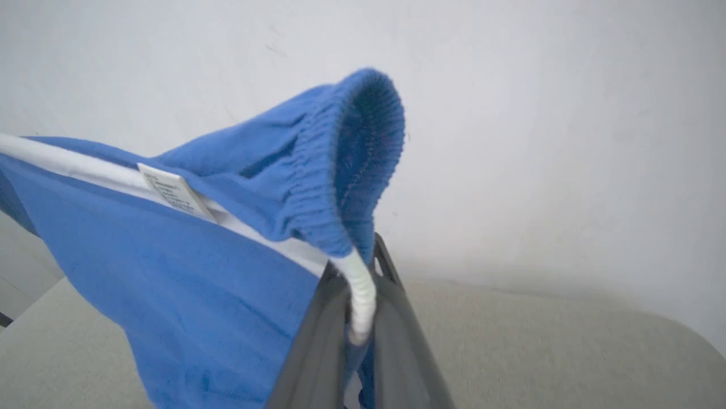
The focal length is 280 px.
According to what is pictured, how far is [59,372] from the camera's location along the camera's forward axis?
37.4 cm

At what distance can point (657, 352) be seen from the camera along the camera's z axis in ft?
1.089

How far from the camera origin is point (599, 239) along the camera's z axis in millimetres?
423

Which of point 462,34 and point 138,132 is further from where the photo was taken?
point 138,132

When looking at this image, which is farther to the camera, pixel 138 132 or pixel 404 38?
pixel 138 132

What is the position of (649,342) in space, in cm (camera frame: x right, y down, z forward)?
(38.0, 18.3, 34.5)

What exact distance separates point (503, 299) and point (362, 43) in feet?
1.329

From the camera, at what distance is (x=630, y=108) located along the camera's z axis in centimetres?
30.8

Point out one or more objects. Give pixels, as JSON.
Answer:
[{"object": "garment", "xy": [186, 261]}, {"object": "small white label", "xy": [175, 192]}]

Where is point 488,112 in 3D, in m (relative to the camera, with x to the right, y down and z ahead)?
(0.162, -0.116, 0.353)

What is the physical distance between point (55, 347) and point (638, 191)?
2.920 feet

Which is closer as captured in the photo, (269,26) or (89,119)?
(269,26)

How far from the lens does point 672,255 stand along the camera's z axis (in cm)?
40.5

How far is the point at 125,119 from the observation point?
1.696ft

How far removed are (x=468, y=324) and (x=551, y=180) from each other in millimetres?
230

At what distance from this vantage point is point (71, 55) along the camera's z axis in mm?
457

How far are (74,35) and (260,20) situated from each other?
353 millimetres

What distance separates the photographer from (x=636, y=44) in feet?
0.895
